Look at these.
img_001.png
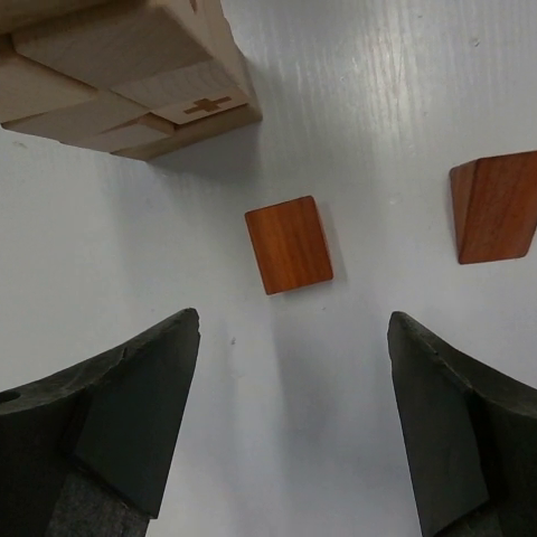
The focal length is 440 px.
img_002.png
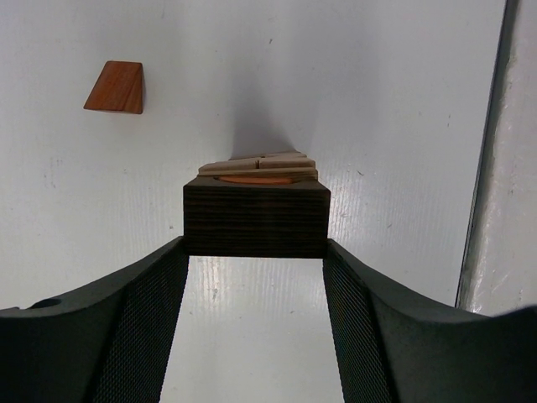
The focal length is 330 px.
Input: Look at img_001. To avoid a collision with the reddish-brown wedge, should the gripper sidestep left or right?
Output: Left.
